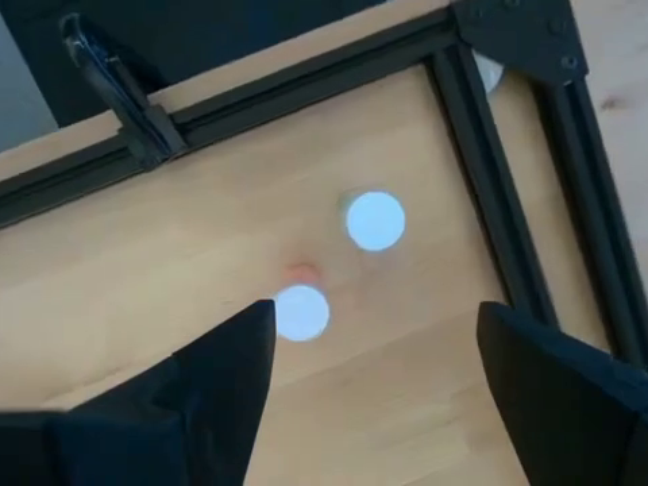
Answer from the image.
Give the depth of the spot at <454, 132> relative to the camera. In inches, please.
9.4 in
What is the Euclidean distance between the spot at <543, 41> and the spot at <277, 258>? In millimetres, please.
184 mm
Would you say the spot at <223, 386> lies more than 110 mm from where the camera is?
No
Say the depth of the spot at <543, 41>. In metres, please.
0.220 m
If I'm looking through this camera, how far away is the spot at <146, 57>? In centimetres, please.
24.0 cm
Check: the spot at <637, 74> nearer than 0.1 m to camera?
No
